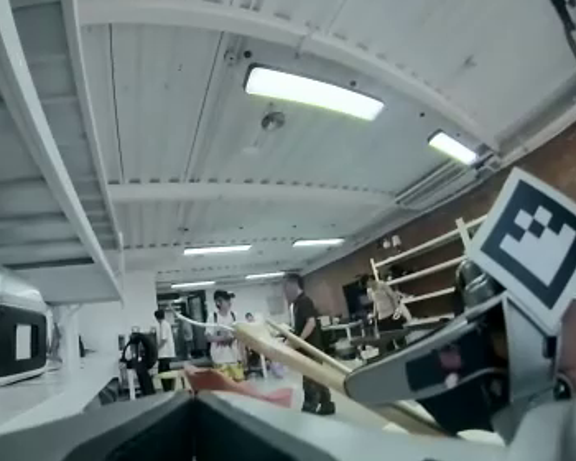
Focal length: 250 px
less depth (the spot at 139,153 vs the spot at 221,193) = the spot at 139,153
depth reading for the spot at 117,295 = 1.20 m
distance from camera to the spot at 15,311 = 0.27 m
distance from camera to the spot at 344,265 = 5.43 m
the spot at 15,311 to the spot at 147,127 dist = 1.98 m
3D dist the spot at 5,226 to the spot at 344,265 = 5.47 m
the spot at 5,226 z distance from camera = 0.36 m
